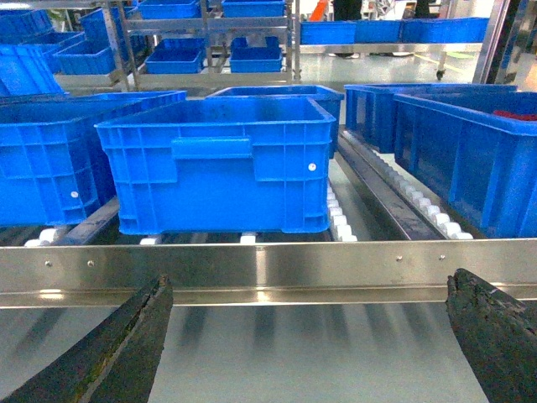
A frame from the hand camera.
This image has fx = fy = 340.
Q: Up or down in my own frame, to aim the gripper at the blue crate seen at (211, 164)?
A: down
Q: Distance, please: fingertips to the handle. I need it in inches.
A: 14 inches
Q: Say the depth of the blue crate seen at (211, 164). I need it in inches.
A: 18 inches
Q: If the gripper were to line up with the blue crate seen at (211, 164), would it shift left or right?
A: left
